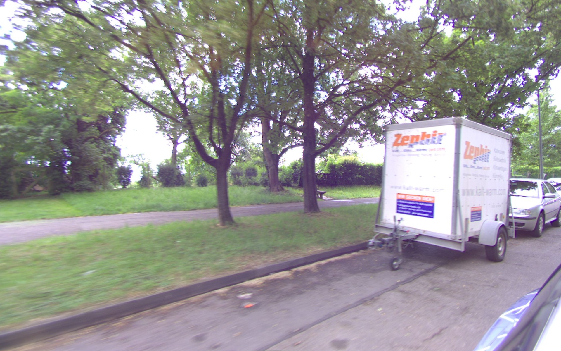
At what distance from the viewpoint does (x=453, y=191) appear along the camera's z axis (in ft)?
15.5

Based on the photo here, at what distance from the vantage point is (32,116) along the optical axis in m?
14.3

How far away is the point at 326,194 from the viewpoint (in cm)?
2002

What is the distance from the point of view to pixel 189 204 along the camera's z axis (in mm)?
13010

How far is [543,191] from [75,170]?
2044 cm

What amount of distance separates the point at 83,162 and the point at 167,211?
8805 mm

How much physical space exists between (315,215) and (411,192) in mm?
3717

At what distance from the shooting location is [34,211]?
1078 centimetres

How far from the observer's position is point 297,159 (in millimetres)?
9374

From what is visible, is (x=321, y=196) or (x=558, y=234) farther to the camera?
(x=321, y=196)

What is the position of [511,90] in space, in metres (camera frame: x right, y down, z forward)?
(10.17, -3.41, 12.55)

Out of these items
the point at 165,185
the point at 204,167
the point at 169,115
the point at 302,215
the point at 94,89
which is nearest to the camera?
the point at 94,89

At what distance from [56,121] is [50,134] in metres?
1.89

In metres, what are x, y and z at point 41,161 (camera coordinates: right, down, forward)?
(-14.43, -0.61, 17.81)

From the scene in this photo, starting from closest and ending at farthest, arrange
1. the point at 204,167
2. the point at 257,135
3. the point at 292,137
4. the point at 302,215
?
the point at 302,215, the point at 292,137, the point at 257,135, the point at 204,167

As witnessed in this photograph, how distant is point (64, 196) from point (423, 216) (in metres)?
16.3

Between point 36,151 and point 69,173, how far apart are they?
2.17 metres

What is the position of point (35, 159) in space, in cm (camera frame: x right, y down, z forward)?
(-1512, -78, 1818)

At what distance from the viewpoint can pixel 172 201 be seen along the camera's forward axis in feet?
44.8

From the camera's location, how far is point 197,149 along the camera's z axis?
7.02 m

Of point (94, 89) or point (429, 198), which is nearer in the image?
point (429, 198)

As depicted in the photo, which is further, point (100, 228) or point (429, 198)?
point (100, 228)

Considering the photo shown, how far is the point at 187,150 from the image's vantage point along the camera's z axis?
76.3 ft
